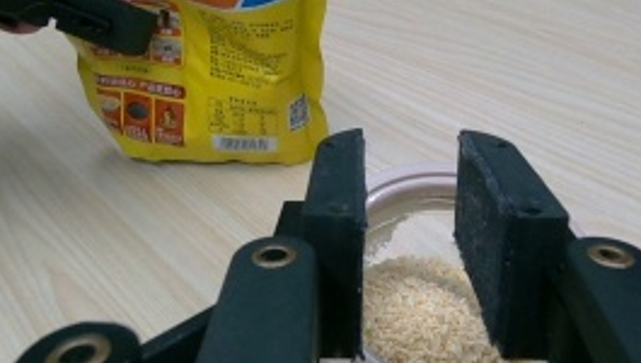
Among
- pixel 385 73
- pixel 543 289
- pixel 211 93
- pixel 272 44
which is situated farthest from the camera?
pixel 385 73

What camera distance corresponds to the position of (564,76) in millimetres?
350

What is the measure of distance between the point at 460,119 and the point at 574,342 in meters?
0.266

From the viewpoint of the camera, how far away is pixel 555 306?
2.90 inches

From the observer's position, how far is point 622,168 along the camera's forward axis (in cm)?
28.3

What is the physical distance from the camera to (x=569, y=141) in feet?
0.992

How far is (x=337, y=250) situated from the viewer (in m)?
0.075

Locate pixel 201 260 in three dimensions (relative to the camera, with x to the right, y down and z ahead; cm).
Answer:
(-5.6, 3.7, 26.1)

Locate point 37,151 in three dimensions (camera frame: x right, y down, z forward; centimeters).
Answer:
(-16.8, -1.9, 32.8)

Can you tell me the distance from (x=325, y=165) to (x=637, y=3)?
45.4 cm

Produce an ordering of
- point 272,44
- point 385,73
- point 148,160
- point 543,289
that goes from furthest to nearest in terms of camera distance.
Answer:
point 385,73 > point 148,160 > point 272,44 > point 543,289

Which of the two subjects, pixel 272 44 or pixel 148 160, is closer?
pixel 272 44

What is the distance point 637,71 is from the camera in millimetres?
349

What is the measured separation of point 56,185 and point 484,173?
0.280 meters

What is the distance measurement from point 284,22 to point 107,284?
14.5cm

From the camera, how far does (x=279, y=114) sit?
271 mm

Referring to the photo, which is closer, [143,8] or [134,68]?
[143,8]

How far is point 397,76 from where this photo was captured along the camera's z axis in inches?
14.25

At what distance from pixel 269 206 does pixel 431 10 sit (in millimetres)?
247

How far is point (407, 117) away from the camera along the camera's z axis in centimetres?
32.9

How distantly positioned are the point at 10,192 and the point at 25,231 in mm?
35

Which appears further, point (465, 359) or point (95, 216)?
point (95, 216)

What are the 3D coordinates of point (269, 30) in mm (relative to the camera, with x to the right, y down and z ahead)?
(-22, -67, 232)
